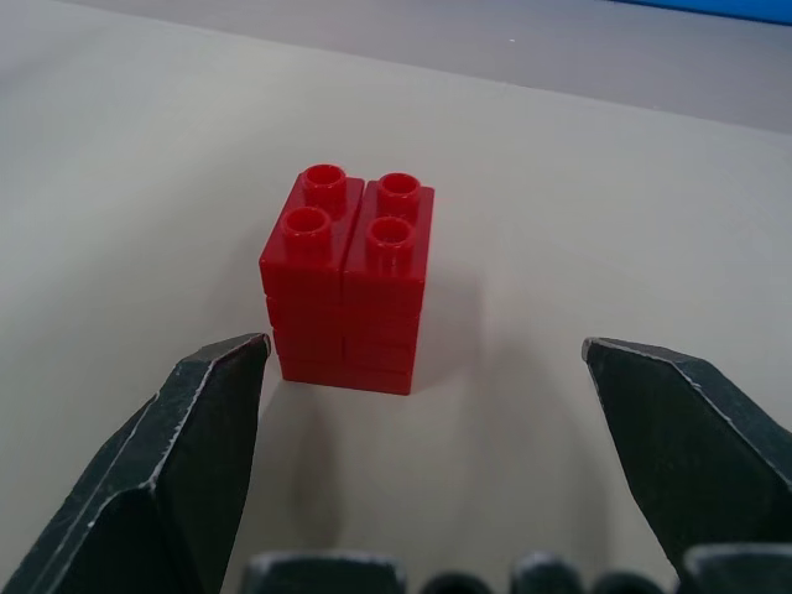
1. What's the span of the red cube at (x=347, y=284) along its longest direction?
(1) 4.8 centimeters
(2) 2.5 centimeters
1
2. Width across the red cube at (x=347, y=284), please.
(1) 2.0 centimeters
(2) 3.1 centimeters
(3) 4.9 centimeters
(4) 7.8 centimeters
2
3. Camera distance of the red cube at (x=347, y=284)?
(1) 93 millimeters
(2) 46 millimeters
1
